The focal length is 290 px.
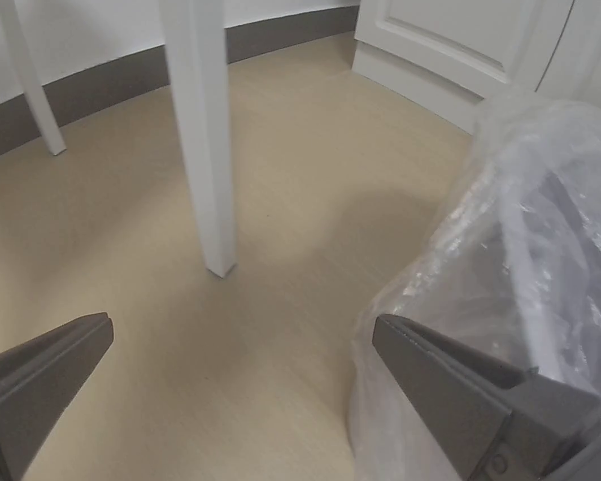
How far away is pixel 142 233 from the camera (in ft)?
1.09

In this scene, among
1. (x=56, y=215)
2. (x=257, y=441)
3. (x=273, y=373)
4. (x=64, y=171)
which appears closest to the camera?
(x=257, y=441)

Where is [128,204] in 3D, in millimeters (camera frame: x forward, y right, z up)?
(351, -231, 42)

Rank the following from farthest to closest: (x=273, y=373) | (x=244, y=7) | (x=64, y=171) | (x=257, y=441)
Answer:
(x=244, y=7)
(x=64, y=171)
(x=273, y=373)
(x=257, y=441)

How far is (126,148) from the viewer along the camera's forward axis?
0.41m

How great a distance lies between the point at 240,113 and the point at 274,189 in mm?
200

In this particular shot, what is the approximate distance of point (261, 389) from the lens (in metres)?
0.27

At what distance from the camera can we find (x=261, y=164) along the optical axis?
431 mm

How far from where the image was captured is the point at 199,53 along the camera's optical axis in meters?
0.12

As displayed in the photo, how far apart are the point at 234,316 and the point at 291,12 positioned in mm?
761

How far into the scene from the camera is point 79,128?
41.7cm

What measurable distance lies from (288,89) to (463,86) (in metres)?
0.36

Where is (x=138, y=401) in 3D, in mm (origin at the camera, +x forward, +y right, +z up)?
(236, -141, -157)

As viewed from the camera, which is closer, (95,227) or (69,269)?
(69,269)

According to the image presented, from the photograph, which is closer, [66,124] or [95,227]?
[95,227]

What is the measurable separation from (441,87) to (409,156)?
20.4 centimetres

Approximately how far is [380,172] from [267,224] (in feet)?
0.69

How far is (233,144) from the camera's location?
448 mm

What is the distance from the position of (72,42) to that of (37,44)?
0.206 ft

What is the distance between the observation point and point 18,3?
215 millimetres

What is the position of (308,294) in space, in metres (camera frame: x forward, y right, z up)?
(0.329, 0.010, -0.059)

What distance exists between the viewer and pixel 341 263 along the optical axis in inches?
14.08

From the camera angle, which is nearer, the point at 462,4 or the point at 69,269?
the point at 69,269
